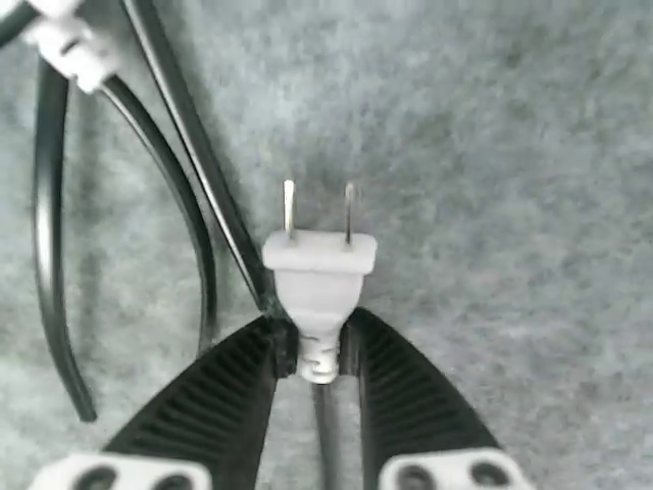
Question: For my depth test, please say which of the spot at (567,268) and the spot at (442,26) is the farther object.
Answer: the spot at (567,268)

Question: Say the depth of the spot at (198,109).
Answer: 93 mm

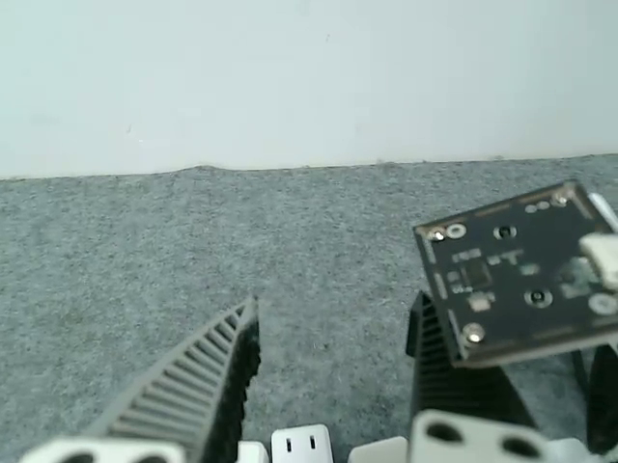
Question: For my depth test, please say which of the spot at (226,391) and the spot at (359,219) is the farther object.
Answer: the spot at (359,219)

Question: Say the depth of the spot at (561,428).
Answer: 238 mm

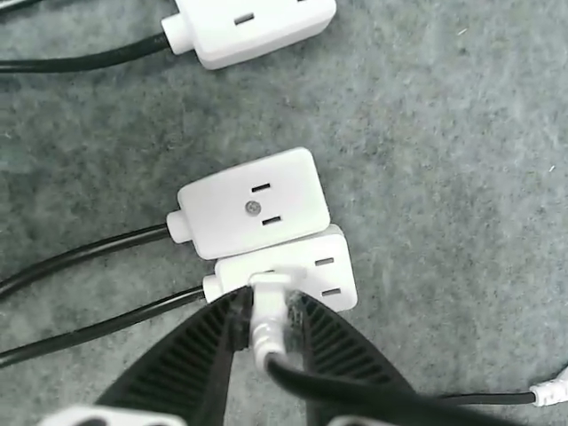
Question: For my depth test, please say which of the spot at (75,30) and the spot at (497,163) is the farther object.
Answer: the spot at (497,163)

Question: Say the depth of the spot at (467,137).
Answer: 165 mm

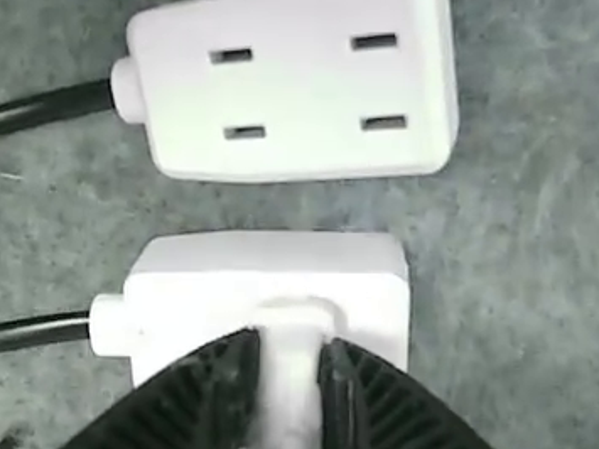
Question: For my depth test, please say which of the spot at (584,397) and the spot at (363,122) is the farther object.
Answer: the spot at (584,397)

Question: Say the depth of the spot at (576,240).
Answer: 132 mm

